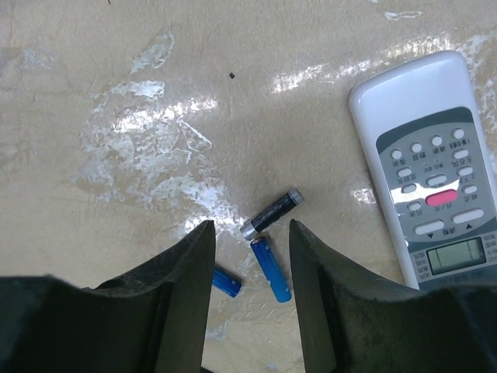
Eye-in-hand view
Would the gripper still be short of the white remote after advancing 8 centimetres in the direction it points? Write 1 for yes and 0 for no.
0
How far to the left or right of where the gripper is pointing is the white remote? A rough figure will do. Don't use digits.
eight centimetres to the right
